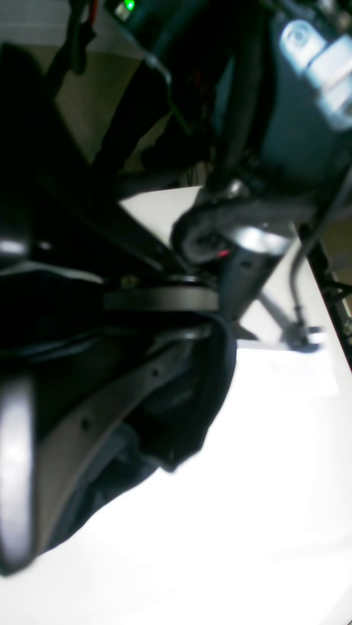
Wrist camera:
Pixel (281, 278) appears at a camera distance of 16 inches.
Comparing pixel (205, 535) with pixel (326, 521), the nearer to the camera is pixel (205, 535).
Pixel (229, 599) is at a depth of 11 inches.
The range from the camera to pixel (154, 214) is 13 inches.
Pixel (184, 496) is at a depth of 11 inches.
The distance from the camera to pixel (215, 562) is 11 inches.
